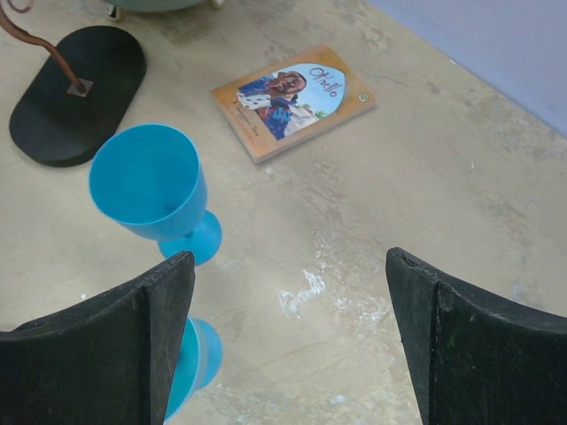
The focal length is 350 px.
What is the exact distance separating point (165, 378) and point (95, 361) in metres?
0.046

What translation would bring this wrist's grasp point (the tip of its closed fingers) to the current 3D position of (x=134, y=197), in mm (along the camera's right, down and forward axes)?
(-138, -34, 162)

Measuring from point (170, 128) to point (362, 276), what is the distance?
10.58 inches

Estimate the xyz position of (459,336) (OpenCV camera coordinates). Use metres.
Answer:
(0.041, 0.029, 0.084)

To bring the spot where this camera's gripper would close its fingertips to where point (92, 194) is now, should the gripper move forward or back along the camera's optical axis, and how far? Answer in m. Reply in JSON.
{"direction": "forward", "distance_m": 0.100}

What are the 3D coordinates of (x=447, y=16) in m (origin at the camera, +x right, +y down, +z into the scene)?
(0.242, -0.307, 0.525)

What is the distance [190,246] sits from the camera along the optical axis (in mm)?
403

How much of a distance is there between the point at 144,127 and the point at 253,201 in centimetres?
18.4

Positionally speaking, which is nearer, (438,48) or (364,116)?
(364,116)

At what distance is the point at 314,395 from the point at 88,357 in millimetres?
341

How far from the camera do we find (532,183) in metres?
0.479

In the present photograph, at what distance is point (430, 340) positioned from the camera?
0.102 meters

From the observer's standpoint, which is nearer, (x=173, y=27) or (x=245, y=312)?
(x=245, y=312)

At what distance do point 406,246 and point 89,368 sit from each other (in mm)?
404

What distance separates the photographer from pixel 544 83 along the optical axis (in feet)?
1.653

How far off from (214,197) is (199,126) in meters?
0.107

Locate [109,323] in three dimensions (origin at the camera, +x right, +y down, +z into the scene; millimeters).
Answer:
(-42, 25, 81)

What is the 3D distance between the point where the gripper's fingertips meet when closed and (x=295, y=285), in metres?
0.262

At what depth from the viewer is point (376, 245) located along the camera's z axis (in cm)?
42.9

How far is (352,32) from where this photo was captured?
21.60 inches

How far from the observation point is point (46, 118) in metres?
0.429

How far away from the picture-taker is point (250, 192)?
17.28 inches

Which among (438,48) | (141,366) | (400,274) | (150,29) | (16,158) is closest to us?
(141,366)

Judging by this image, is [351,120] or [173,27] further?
[173,27]

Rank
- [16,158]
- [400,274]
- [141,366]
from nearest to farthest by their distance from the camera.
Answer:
[141,366]
[400,274]
[16,158]

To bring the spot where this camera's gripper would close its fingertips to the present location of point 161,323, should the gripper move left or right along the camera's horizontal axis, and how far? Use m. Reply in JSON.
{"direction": "left", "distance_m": 0.040}

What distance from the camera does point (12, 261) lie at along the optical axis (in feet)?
1.266
